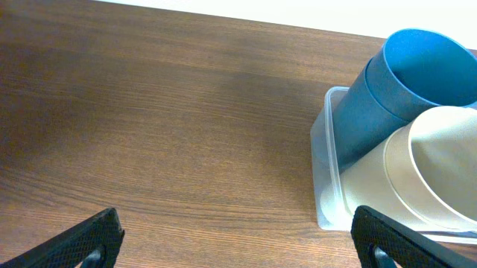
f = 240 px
> How much should the hand move in the plane normal to the approach direction to point right at the blue cup near (421, 74)? I need it in centimetres.
20.2 centimetres right, then 1.6 centimetres up
> What's the approach distance from the fingertips to the blue cup near (421, 74)? I need it in centimetres.
approximately 19.6 centimetres
